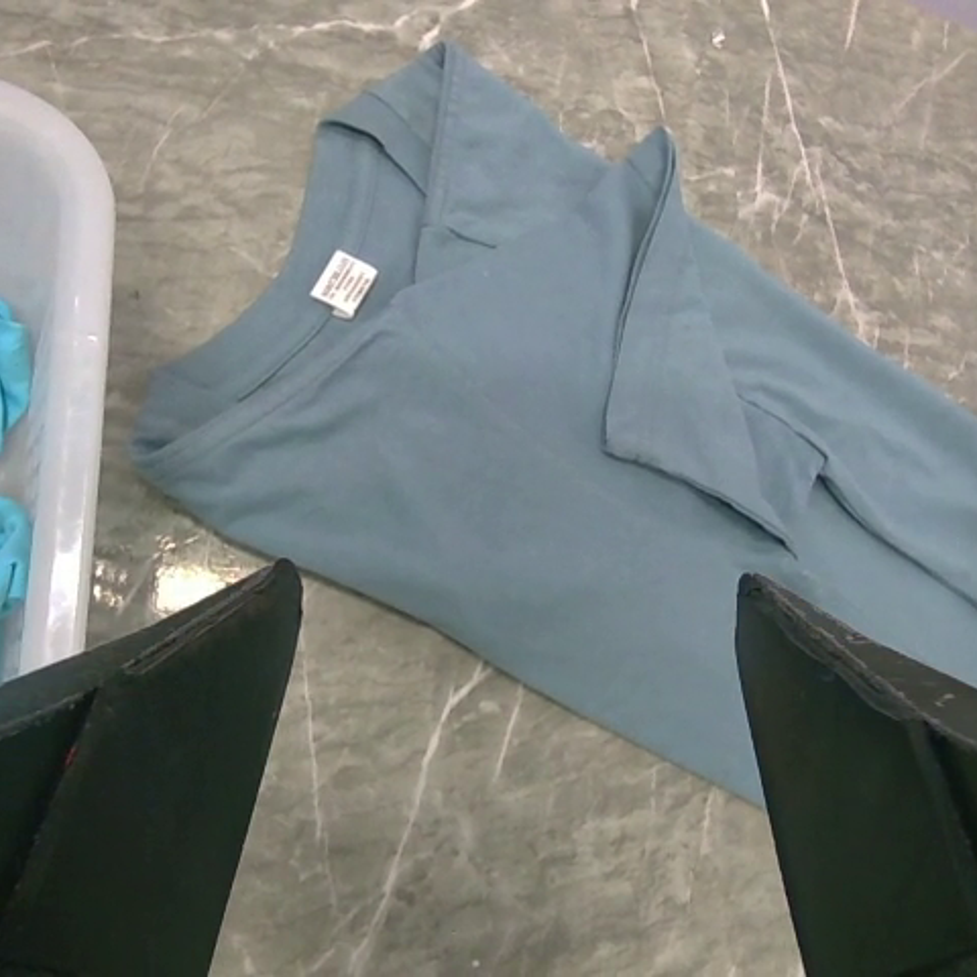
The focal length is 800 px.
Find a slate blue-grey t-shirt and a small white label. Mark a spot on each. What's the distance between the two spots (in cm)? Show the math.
Slate blue-grey t-shirt: at (575, 418), depth ≈ 38.6 cm
Small white label: at (349, 275), depth ≈ 35.8 cm
Offset across the image ≈ 12.0 cm
Depth offset = 38.6 − 35.8 = 2.8 cm
Total distance = √(offset across the image² + depth offset²) = √(12.0² + 2.8²) = 12.3 cm
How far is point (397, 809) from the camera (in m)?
0.315
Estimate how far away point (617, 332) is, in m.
0.402
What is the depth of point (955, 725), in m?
0.078
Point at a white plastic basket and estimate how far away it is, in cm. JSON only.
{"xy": [5, 188], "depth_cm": 23.5}
